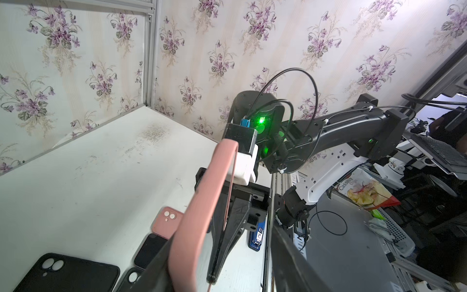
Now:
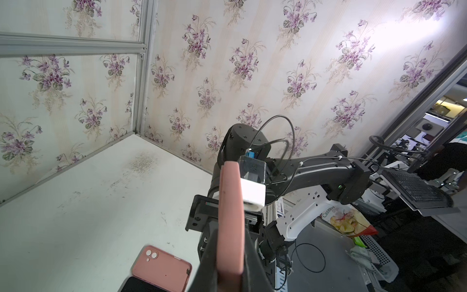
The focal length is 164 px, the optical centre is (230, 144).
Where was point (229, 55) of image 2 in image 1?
[243, 11]
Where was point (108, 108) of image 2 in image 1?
[118, 75]
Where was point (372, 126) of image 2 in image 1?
[402, 86]
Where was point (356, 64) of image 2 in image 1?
[390, 13]
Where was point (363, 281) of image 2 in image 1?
[382, 251]
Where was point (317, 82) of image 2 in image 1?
[342, 38]
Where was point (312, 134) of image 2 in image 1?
[333, 99]
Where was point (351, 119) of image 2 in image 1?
[379, 79]
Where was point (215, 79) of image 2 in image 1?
[228, 41]
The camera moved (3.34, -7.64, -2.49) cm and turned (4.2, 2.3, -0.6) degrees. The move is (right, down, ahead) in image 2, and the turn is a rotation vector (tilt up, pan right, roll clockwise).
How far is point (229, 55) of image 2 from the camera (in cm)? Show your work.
Same point in image 1: (243, 11)
Lens distortion: small, but non-square pixels can throw off triangulation
Depth ≈ 67.0 cm
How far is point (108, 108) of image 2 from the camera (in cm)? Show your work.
Same point in image 1: (118, 75)
Lens distortion: small, but non-square pixels can throw off triangulation
Depth ≈ 69.5 cm
